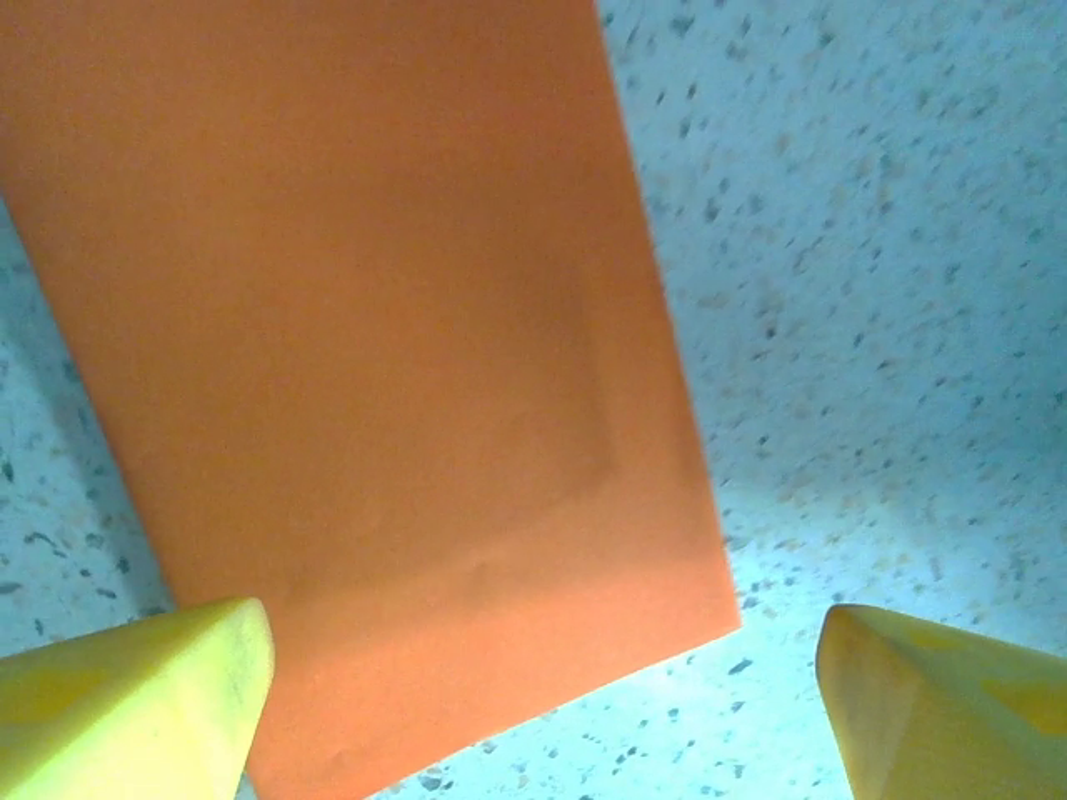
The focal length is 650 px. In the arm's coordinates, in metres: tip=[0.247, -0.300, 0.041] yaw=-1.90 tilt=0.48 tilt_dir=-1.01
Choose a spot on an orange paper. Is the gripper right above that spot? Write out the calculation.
Orange paper: pixel (335, 234)
Where the gripper would land: (492, 564)
Gap right in the picture ~ -0.027 m
Gap up in the picture ~ 0.060 m
Picture right, in the arm's axes = (cos(yaw), sin(yaw)) = (cos(-1.90), sin(-1.90)) = (-0.323, -0.946)
Picture up, in the arm's axes = (-sin(yaw), cos(yaw)) = (0.946, -0.323)
Move = gap right * picture right + gap up * picture up = -0.027 * (-0.323, -0.946) + 0.060 * (0.946, -0.323) = (0.065, 0.006) m
Goal = tip + move = (0.247, -0.300) + (0.065, 0.006) = (0.312, -0.294) m
Distance to move = sqrt(0.065**2 + 0.006**2) = 0.065 m
Lined up (within 0.02 m)? 0.065 >= 0.02, so no
